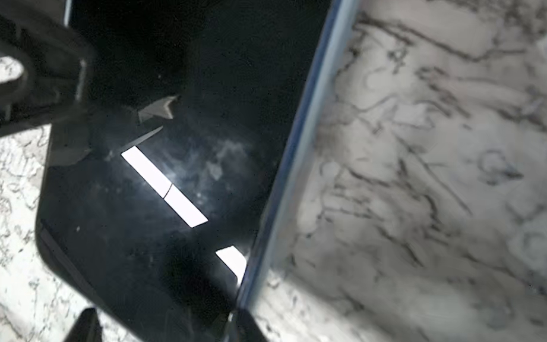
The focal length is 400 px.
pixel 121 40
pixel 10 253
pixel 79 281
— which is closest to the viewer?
pixel 121 40

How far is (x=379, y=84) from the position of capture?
0.10 meters

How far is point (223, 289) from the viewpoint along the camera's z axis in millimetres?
113

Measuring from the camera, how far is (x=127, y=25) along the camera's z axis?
99 mm

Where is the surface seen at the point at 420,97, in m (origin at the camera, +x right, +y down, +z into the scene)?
(0.030, -0.016, 0.097)

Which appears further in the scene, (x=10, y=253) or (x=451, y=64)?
(x=10, y=253)

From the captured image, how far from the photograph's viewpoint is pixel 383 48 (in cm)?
9.5

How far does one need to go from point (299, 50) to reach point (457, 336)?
0.230 ft

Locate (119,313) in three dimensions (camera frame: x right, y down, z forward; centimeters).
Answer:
(-4.9, 4.2, 12.4)

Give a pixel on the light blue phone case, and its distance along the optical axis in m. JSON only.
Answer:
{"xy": [340, 21], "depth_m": 0.089}

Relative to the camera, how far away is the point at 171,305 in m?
0.12

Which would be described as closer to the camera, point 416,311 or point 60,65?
point 60,65

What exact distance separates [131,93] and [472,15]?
0.262ft

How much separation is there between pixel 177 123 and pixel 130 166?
20mm

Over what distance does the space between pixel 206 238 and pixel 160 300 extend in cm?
2.6

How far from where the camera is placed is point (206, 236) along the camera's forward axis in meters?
0.11

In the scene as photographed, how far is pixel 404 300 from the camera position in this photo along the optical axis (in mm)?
111

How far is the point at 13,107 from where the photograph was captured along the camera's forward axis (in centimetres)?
7.6
